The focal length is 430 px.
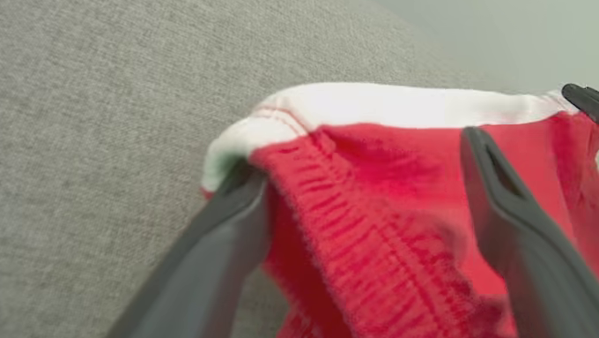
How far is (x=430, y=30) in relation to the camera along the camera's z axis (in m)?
0.71

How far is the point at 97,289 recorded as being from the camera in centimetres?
11.8

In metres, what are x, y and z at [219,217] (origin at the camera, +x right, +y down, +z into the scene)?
(-0.014, 0.008, 0.080)

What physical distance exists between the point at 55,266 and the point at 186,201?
0.123ft

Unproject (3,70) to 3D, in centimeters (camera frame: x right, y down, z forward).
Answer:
(-8.5, -2.9, 13.2)

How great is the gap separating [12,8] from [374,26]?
202mm

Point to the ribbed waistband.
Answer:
(360, 255)

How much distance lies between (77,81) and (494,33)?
0.73 meters

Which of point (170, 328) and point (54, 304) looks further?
point (54, 304)

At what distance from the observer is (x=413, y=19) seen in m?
0.69

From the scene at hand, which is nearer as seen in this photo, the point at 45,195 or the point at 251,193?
the point at 251,193

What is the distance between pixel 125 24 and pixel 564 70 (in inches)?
34.34

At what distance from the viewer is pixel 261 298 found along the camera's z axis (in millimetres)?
136

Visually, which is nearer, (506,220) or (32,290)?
(506,220)

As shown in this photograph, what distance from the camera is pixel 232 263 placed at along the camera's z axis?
78mm

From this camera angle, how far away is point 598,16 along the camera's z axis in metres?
0.67

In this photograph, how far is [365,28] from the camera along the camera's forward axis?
26.8 centimetres

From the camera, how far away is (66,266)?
11.7cm
